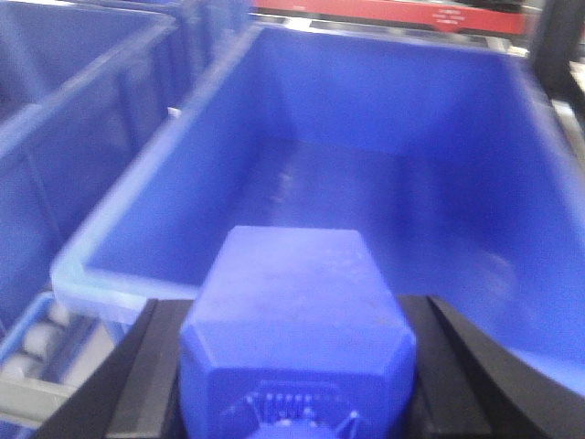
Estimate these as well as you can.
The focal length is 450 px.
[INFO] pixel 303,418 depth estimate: 7cm.
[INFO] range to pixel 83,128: 48cm.
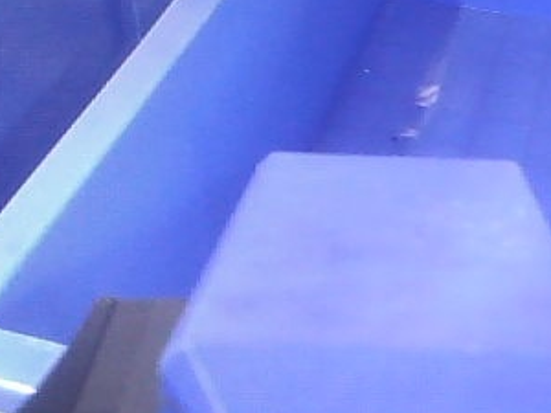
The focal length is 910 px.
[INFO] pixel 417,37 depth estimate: 62cm.
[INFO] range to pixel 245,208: 11cm.
